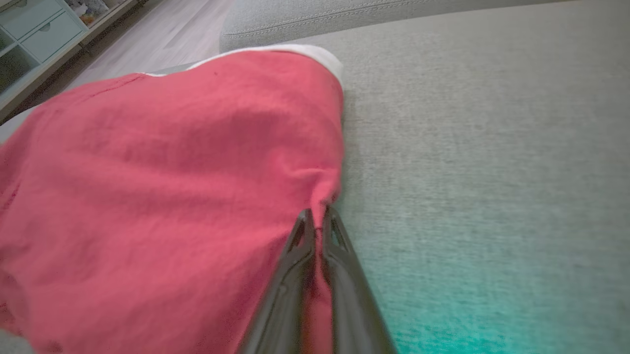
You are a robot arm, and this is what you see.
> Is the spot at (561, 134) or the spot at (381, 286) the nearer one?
spot at (381, 286)
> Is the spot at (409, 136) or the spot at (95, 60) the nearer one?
spot at (409, 136)
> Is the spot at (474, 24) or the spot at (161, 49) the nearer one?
spot at (474, 24)
